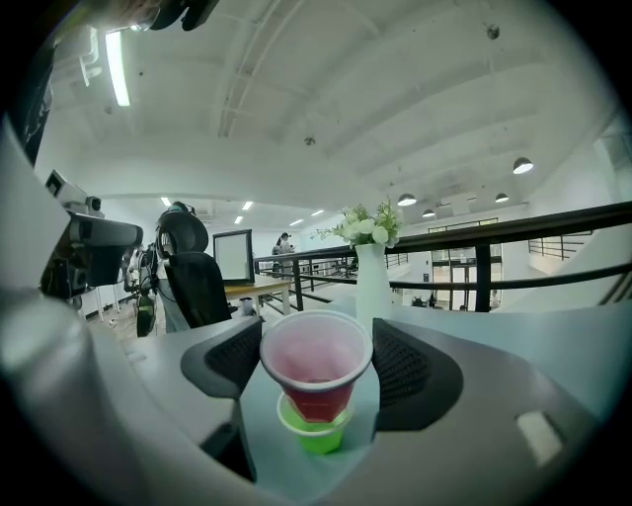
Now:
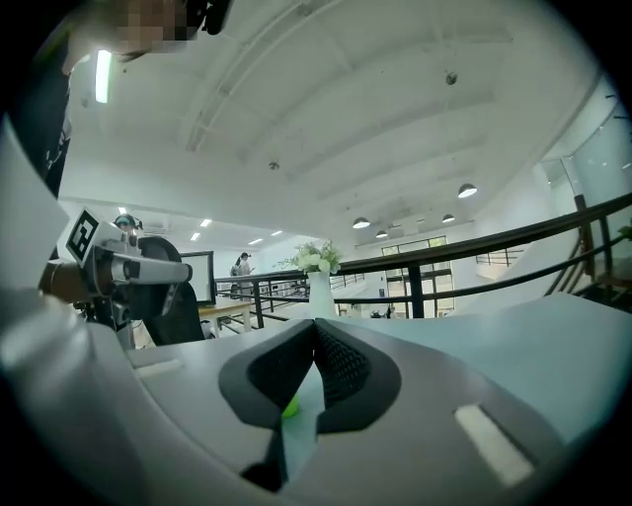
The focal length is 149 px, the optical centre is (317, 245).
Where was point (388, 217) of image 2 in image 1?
[436, 195]
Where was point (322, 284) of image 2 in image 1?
[375, 261]
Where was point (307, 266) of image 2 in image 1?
[356, 236]
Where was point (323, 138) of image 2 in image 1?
[360, 108]
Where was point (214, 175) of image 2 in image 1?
[250, 157]
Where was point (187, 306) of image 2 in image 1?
[213, 285]
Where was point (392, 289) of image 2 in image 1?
[437, 274]
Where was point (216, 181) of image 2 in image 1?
[253, 163]
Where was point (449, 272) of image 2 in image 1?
[500, 260]
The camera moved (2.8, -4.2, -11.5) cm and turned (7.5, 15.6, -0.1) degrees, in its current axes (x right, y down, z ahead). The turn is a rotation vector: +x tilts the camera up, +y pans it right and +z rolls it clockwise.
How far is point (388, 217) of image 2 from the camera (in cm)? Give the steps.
In image 1: (436, 195)
Lens distortion: too large to triangulate
Estimated depth ~ 612.6 cm
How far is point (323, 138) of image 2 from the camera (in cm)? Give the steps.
In image 1: (360, 108)
Lens distortion: too large to triangulate
Estimated depth ~ 277.2 cm
